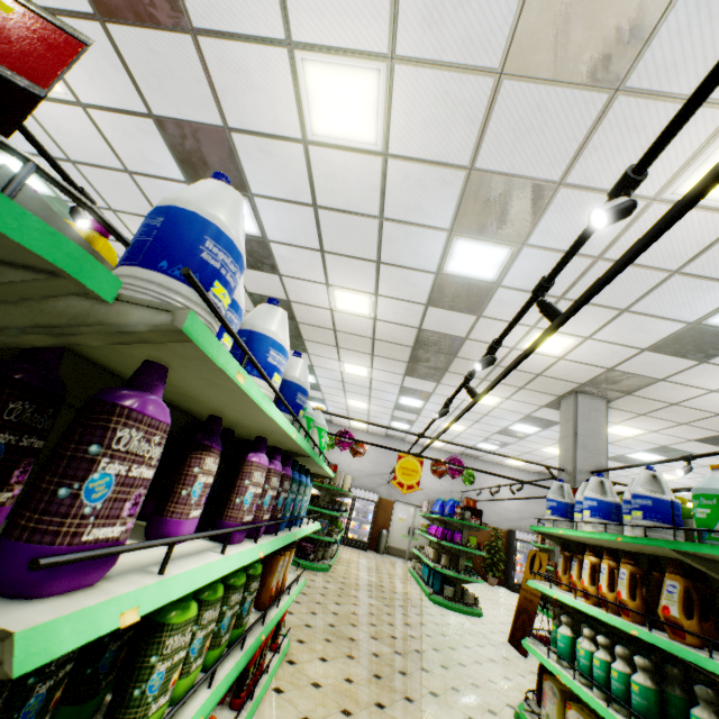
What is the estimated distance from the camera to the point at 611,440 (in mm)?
10188

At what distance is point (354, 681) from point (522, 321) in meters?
5.28

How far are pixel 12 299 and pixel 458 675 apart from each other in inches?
236

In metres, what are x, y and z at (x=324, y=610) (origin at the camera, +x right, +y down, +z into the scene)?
(-0.57, 4.02, 5.75)

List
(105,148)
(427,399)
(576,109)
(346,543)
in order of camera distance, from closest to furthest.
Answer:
(576,109), (105,148), (427,399), (346,543)

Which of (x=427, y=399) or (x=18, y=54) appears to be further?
(x=427, y=399)

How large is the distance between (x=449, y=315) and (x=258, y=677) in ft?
17.4

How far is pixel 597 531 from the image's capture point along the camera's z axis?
3312mm

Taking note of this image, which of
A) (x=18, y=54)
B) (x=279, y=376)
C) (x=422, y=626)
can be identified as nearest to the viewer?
(x=18, y=54)

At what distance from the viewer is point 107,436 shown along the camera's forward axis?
0.75m

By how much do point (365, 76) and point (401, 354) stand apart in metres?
5.72

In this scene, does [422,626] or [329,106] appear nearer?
[329,106]

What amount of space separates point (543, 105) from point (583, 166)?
2.48 ft

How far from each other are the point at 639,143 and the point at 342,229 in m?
3.24

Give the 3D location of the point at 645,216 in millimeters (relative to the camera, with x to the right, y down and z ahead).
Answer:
(2925, -1465, 3678)

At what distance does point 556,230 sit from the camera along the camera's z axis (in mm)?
4105

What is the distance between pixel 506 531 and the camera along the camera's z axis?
630 inches

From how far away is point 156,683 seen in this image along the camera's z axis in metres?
1.20

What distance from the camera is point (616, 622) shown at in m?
2.68

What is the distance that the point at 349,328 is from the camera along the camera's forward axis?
770 cm

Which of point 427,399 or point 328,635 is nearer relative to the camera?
point 328,635

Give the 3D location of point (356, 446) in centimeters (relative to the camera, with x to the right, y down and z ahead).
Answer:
(-9, 294, 1214)

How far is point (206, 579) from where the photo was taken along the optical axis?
1.17 meters
